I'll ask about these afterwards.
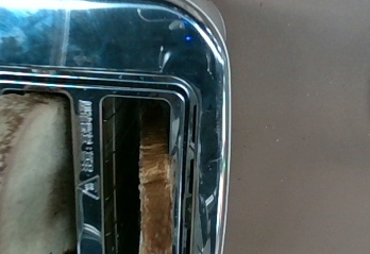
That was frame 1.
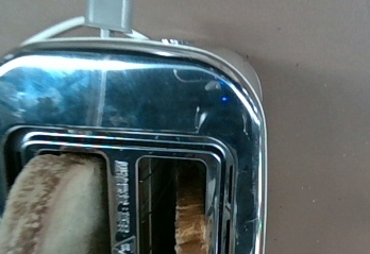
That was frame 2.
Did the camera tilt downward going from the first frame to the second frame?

no

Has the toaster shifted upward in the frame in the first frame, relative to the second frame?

yes

